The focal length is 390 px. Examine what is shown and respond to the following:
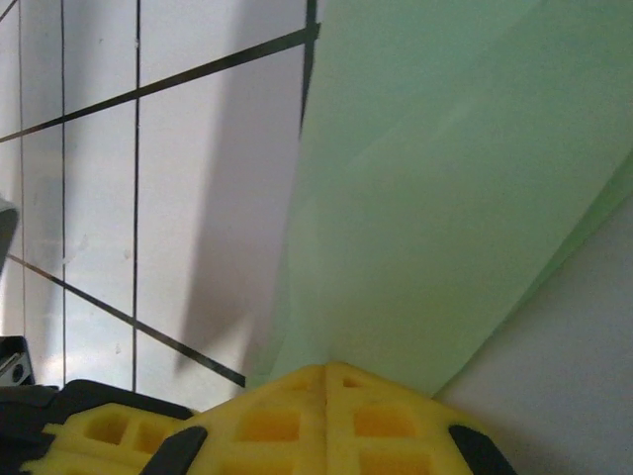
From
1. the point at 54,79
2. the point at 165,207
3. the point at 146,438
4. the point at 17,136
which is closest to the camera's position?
the point at 146,438

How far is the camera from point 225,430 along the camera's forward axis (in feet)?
0.209

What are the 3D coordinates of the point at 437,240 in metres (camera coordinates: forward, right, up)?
(0.076, 0.024, 0.000)

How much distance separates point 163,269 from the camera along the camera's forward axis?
155mm

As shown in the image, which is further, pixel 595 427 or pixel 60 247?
pixel 60 247

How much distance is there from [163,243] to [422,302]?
0.112m

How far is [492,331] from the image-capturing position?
0.072 metres

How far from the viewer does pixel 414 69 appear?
81 mm

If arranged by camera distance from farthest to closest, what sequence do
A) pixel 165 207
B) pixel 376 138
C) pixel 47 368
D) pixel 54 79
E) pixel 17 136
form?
pixel 17 136, pixel 47 368, pixel 54 79, pixel 165 207, pixel 376 138

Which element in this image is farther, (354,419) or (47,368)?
(47,368)

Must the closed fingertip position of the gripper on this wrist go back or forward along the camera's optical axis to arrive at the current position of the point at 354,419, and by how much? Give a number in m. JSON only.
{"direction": "back", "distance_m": 0.025}

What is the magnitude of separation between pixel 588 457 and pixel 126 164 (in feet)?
0.608

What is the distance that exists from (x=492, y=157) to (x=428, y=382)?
0.150 feet

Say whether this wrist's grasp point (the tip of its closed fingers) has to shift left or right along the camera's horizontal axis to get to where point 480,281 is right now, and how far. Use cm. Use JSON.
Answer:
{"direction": "right", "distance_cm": 2.8}

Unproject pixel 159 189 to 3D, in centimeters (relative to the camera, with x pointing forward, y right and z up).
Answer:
(15.5, -6.2, 2.1)

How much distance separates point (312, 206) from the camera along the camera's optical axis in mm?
100

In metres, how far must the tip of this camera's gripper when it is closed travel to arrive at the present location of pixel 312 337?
0.012

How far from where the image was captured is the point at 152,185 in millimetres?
159

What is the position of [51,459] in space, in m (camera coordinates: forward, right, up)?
(0.094, -0.064, -0.053)

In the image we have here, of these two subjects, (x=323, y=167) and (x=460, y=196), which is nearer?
(x=460, y=196)

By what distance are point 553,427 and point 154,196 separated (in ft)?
0.488

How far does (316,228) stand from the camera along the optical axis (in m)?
0.099

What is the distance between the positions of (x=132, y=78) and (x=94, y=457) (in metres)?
0.146

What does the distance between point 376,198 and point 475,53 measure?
0.110 ft

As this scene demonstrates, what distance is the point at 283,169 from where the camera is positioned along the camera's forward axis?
108 mm

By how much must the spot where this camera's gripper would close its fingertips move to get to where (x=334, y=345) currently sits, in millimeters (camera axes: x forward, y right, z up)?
(0, 2, 9)

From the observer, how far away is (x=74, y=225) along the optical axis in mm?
224
